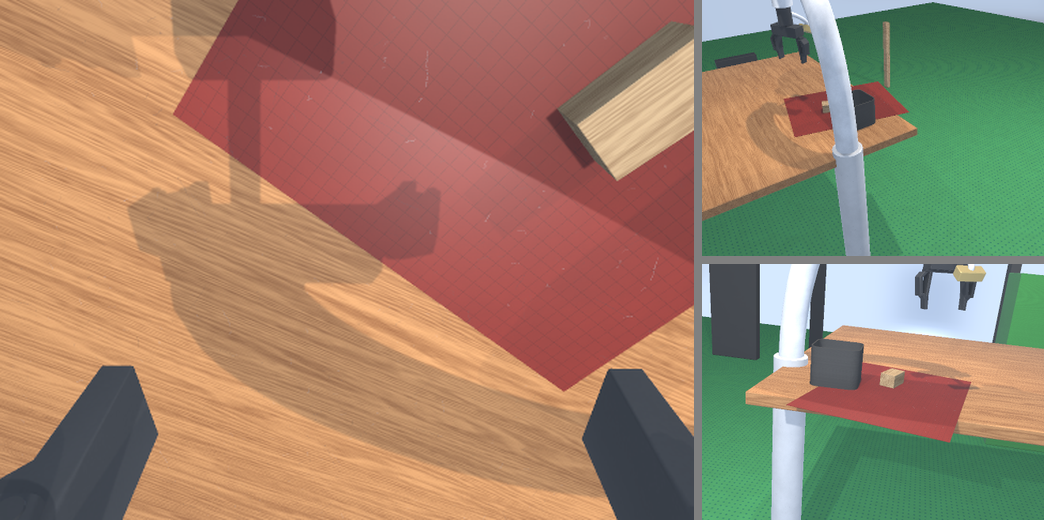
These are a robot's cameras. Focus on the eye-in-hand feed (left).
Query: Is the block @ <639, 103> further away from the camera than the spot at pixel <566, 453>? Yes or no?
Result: no
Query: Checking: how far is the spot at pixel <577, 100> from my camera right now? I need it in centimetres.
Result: That's 23.8 centimetres.
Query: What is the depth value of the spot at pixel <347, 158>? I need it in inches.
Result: Somewhere near 10.6 inches.
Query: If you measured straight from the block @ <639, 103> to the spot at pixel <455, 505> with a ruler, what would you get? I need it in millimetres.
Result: My estimate is 354 millimetres.
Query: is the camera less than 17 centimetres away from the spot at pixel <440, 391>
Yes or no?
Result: no
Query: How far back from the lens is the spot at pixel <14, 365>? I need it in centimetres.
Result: I'd estimate 37.1 centimetres.
